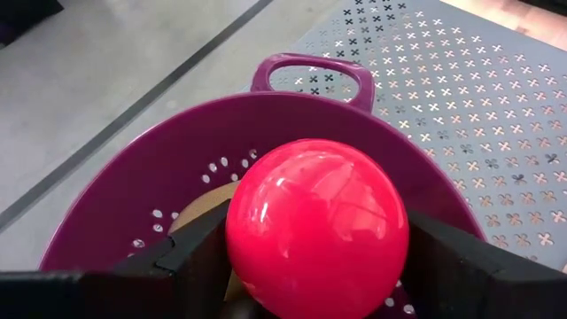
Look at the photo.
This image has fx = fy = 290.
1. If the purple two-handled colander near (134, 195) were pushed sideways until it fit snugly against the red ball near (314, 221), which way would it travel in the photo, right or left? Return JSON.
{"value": "right"}
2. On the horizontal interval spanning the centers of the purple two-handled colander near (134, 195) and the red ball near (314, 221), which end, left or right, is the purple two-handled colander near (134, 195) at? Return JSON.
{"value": "left"}
